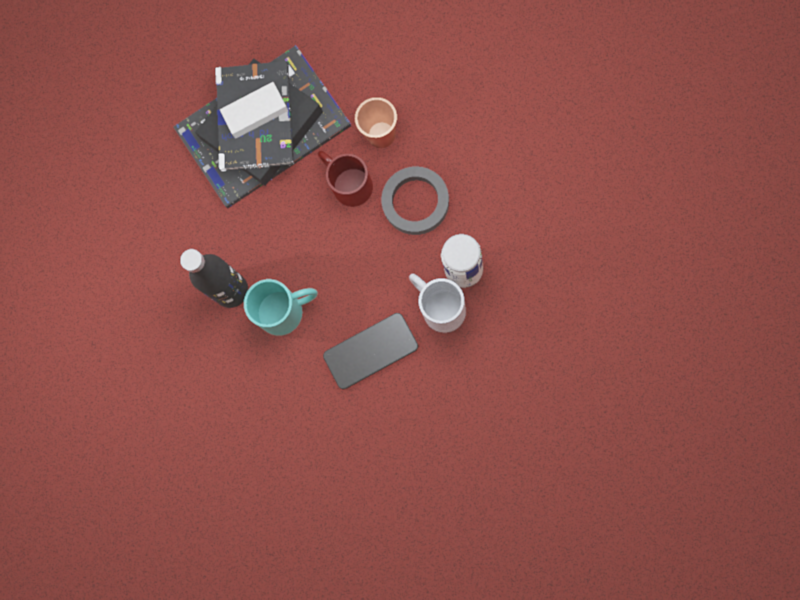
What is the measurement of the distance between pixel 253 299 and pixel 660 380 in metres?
0.654

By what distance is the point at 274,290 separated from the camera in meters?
1.738

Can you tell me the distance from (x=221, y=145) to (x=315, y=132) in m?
0.158

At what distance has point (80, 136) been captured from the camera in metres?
1.840

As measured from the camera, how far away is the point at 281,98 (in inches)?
67.79

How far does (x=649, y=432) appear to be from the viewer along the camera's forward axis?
166.1cm

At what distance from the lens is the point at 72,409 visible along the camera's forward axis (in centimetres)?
175.3

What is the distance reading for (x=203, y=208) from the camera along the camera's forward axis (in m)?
1.795

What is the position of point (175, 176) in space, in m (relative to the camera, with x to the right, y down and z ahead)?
(-0.380, -0.209, 1.810)

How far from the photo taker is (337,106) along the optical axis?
1790 millimetres

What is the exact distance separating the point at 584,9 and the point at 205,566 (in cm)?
110.3

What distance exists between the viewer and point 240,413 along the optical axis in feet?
5.663

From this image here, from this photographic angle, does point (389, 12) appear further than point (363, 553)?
Yes

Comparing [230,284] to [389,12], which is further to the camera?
[389,12]

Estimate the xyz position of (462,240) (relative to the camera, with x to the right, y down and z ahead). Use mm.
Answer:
(94, -90, 1616)

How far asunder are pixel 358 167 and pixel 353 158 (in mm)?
46
